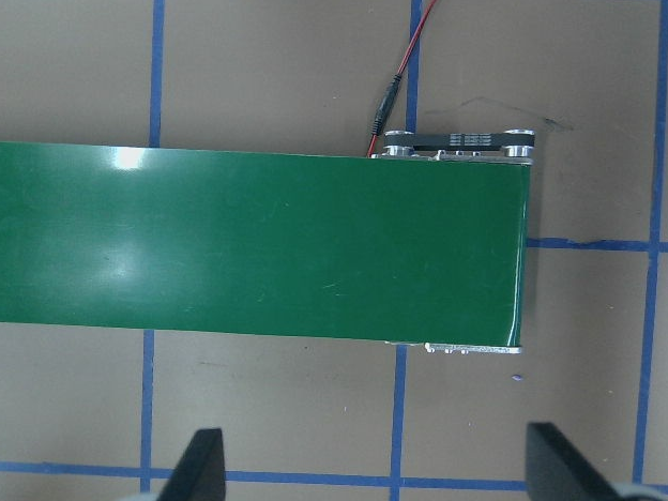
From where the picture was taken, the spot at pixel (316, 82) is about 0.468 meters away.
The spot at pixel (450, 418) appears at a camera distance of 0.483 meters.
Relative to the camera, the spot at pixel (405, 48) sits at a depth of 0.467 meters.
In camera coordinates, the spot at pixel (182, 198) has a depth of 0.406 meters.
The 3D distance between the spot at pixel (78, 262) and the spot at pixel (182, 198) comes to 0.101 meters.
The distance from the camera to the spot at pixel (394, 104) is 0.468 meters.
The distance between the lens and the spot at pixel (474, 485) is 0.487 meters.
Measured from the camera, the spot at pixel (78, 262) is 0.409 meters away.
